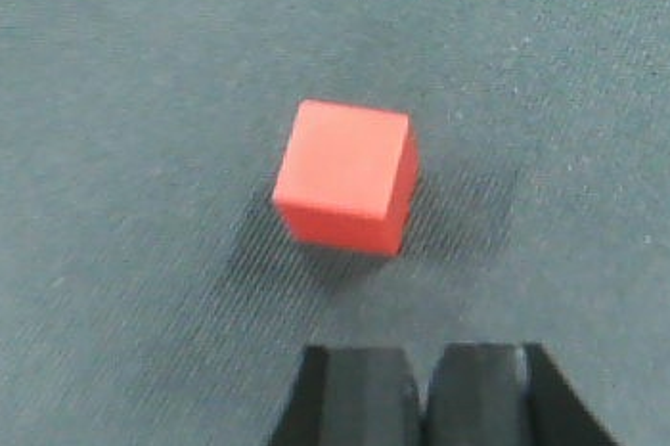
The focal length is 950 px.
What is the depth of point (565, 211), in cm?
31.2
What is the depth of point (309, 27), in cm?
35.5
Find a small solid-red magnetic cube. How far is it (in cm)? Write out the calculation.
Pixel: (347, 177)
Endpoints: (333, 245), (359, 107)
Size in the image = √((359 - 333)² + (245 - 107)²) = 140 px
True size ≈ 4.5 cm
Depth = focal length × true size / size in the image = 950 × 4.5 / 140 = 30.5 cm
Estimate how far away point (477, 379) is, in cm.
10.4
